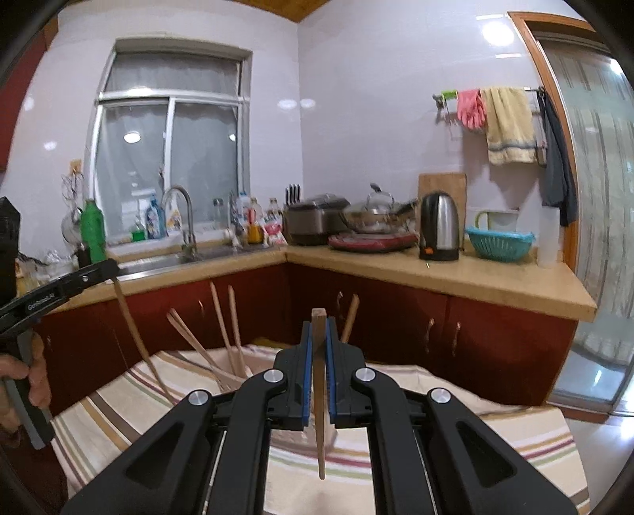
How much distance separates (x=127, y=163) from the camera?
3.427 ft

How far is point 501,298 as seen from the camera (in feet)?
1.439

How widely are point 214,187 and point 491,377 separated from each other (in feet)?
5.741

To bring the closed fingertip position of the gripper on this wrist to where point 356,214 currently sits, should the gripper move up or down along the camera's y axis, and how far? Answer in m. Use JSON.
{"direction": "up", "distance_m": 0.257}

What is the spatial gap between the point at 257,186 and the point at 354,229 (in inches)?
33.41

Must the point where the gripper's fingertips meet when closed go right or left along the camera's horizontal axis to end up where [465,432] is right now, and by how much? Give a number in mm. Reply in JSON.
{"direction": "right", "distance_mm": 39}

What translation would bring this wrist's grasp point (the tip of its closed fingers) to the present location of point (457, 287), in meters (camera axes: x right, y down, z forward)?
(0.343, 0.010, 0.397)

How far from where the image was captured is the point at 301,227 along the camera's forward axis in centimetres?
115.0

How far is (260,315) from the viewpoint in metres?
1.020

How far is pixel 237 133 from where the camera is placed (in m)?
1.499

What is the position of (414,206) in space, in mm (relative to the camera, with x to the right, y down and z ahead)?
(320, -204, 741)

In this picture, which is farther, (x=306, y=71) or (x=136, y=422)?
(x=306, y=71)

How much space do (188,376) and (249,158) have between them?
1400 mm

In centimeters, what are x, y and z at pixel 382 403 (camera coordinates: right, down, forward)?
(1.8, 3.8, 5.9)

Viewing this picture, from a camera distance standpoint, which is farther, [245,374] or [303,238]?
[303,238]

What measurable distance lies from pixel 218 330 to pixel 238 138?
134.1 centimetres

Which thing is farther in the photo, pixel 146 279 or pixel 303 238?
pixel 303 238

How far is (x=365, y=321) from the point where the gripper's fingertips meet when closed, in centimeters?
69.1

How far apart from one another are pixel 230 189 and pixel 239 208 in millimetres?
297

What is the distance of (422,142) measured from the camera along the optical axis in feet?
3.381

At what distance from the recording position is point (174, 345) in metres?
0.766

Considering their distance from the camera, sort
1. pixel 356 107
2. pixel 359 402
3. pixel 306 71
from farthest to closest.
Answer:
pixel 306 71, pixel 356 107, pixel 359 402

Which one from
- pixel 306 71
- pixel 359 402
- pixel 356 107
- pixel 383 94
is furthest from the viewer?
pixel 306 71

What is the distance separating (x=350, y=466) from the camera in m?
0.270

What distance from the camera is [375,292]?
739mm

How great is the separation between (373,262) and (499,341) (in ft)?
1.516

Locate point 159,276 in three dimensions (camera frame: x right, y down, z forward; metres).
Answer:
(-0.546, 0.030, 0.710)
